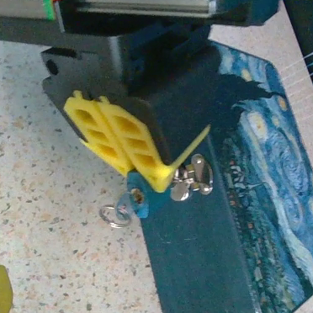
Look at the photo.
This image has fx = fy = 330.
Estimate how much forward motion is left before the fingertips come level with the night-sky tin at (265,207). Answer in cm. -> 9.6 cm
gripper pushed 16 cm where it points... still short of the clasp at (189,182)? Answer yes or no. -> no
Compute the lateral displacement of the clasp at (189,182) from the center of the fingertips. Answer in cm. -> right by 1.2 cm
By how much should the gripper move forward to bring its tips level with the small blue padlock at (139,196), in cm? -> 6.9 cm
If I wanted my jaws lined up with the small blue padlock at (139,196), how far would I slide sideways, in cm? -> left by 1.4 cm
